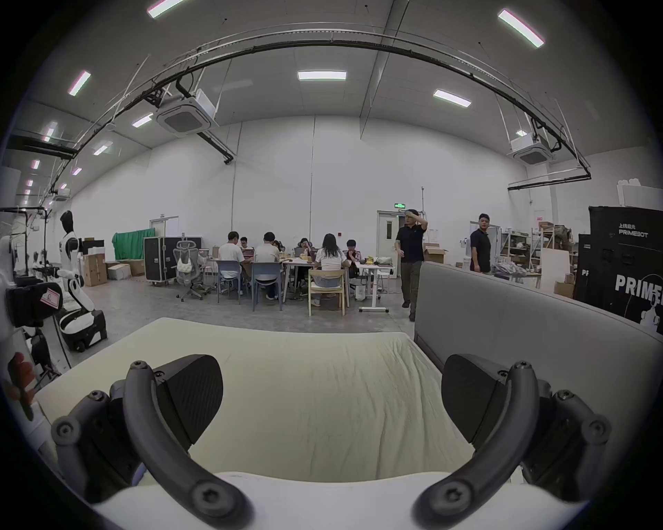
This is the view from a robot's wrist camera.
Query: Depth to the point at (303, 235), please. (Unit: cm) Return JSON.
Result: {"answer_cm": 590}
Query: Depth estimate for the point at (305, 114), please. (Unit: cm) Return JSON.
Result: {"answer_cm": 536}
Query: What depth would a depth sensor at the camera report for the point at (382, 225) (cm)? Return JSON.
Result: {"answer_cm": 603}
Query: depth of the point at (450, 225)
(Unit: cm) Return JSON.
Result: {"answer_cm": 603}
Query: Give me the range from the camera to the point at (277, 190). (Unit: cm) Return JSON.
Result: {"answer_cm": 572}
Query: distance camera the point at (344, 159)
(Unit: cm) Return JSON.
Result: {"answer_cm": 568}
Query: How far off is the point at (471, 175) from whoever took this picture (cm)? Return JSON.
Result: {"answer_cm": 581}
